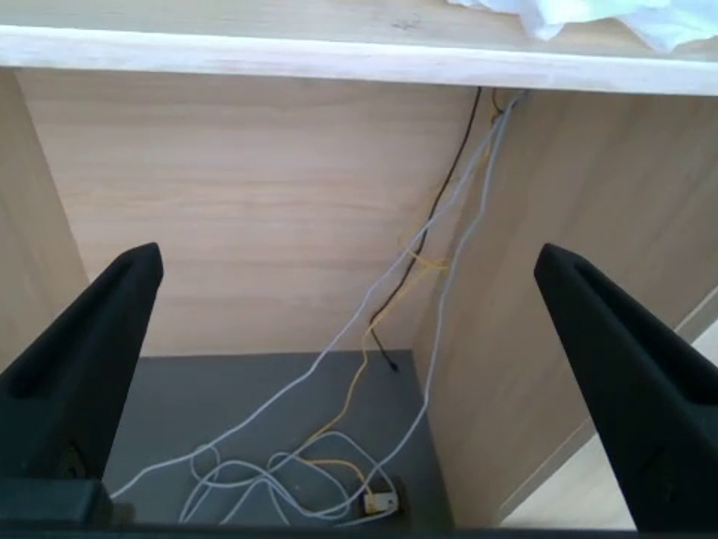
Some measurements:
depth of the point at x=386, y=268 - 107.0 cm
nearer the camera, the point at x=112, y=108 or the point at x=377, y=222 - The point at x=112, y=108
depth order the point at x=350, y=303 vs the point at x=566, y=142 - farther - The point at x=350, y=303
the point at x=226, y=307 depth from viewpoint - 108.6 cm
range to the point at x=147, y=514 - 95.3 cm
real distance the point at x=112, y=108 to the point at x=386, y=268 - 59.2 cm
